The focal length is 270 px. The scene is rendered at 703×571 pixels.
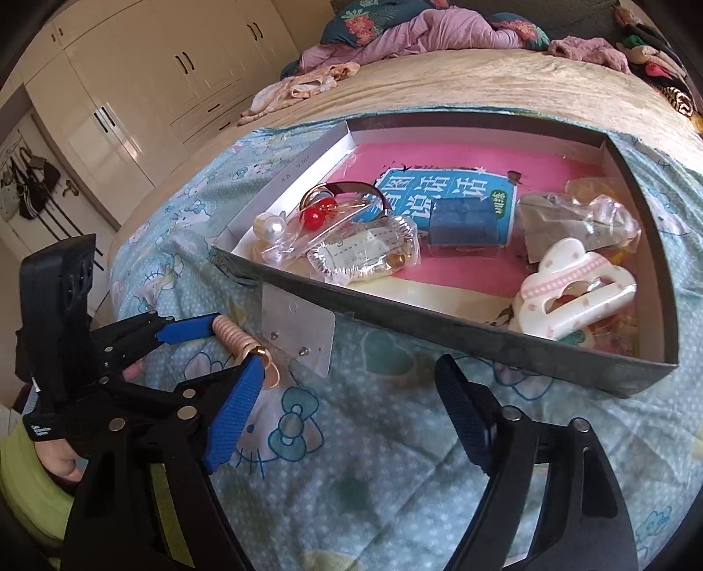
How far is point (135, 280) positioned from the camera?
0.33 m

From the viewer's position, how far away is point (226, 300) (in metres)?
0.21

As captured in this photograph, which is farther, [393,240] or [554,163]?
[554,163]

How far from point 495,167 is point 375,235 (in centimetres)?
14.1

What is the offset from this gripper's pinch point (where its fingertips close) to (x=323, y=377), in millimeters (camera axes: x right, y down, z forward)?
(-15, 12, 11)

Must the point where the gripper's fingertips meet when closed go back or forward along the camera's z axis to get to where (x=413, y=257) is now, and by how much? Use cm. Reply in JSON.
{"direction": "forward", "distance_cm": 2.1}

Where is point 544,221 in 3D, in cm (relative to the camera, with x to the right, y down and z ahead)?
(10.0, -3.4, 11.0)

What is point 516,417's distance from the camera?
63 millimetres

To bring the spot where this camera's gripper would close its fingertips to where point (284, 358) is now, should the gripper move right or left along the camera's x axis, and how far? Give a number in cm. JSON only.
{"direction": "left", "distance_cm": 4.0}

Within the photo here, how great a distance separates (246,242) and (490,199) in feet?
0.64

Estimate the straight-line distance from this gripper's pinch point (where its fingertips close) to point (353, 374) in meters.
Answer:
0.01

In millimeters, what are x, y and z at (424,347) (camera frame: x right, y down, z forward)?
(37, 29, 129)

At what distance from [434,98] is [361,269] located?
0.41 metres

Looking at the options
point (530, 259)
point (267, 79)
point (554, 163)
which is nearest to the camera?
point (530, 259)

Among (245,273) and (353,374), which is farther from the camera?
(245,273)

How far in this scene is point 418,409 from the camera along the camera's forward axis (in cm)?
11.6

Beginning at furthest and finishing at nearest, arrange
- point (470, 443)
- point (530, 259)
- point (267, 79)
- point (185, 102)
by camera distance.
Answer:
point (267, 79) > point (185, 102) > point (530, 259) > point (470, 443)

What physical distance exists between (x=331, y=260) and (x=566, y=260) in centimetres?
12.6

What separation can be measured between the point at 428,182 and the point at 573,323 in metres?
0.16

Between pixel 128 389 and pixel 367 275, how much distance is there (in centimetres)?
15.3

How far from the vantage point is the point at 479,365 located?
0.374ft

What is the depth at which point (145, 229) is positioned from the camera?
0.46 meters

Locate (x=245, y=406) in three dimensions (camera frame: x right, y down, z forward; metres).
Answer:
(-0.041, 0.047, 0.094)

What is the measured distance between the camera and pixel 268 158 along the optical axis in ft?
1.27

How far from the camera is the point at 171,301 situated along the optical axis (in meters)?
0.24

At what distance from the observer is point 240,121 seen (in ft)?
2.93
